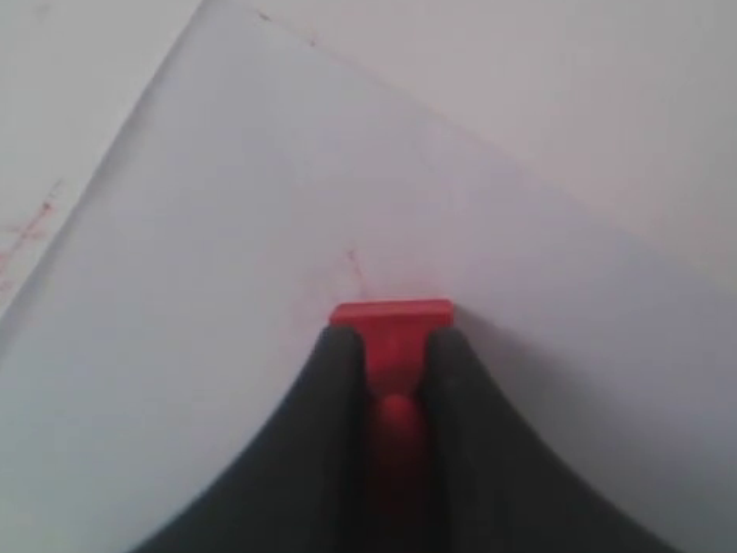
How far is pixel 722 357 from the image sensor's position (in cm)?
12.9

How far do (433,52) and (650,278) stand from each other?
0.170 ft

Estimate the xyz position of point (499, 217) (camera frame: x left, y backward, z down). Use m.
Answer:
(-0.022, -0.126, -0.010)

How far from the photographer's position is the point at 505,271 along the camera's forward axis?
5.02 inches

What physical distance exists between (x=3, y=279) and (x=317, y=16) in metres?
0.07

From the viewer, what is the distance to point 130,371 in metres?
0.13

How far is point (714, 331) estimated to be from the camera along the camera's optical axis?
128 mm

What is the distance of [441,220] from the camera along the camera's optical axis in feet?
0.41

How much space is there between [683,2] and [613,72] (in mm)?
16

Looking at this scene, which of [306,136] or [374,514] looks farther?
[306,136]

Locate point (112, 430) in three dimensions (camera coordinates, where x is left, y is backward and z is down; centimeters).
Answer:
(4.3, -13.4, 2.6)

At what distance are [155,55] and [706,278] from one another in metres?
0.10

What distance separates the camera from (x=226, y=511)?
76 millimetres

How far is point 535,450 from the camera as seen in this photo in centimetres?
8.5

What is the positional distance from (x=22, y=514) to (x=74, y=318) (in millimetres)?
35

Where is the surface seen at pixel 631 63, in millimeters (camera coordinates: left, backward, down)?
(-43, -122, -35)

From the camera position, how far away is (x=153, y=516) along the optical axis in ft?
0.45

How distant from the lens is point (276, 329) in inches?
5.12

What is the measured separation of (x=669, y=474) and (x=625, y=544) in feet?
0.23

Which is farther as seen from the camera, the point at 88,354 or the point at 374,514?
the point at 88,354

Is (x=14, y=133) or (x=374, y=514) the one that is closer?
(x=374, y=514)
